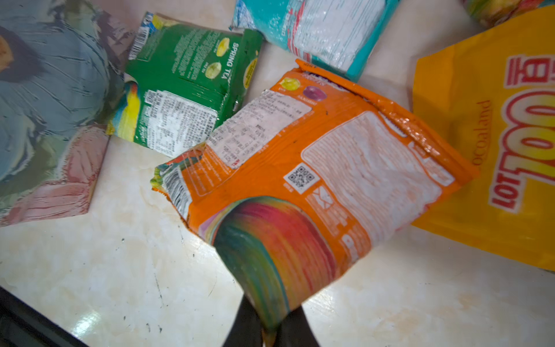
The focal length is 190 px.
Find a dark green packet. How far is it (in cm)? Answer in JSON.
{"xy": [189, 69], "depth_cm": 17.9}
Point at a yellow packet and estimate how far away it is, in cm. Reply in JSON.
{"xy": [484, 90], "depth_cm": 12.0}
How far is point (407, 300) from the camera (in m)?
0.159
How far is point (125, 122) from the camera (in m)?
0.195
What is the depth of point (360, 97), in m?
0.125
